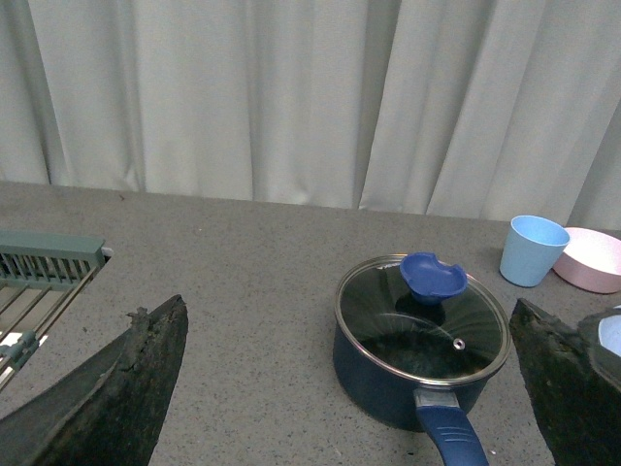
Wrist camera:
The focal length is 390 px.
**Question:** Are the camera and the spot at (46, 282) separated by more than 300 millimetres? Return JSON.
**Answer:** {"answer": true}

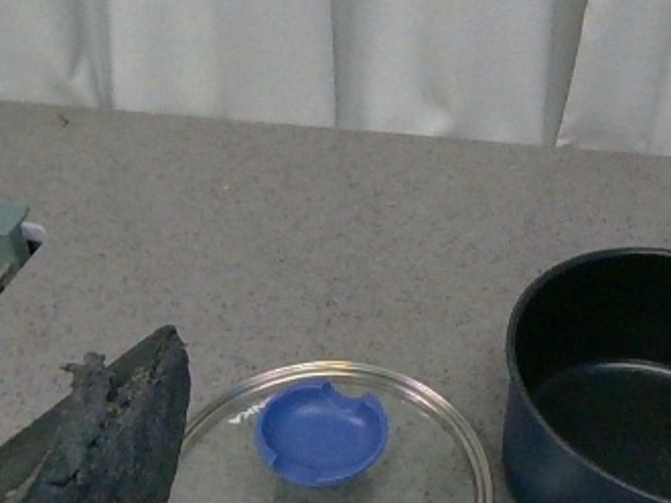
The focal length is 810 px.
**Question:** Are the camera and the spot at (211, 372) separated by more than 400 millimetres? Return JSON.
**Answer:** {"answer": true}

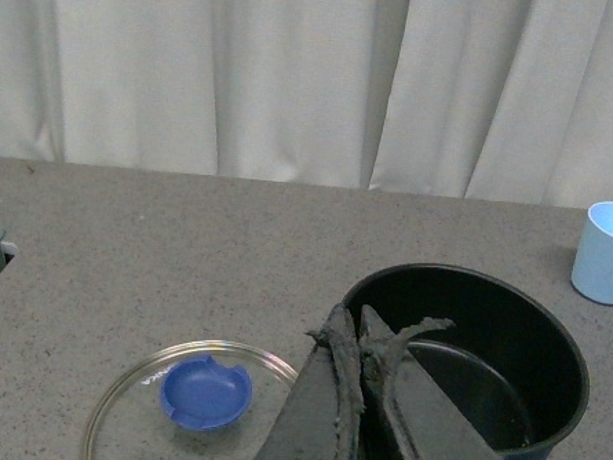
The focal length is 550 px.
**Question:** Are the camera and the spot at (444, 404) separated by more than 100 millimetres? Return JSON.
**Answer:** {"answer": false}

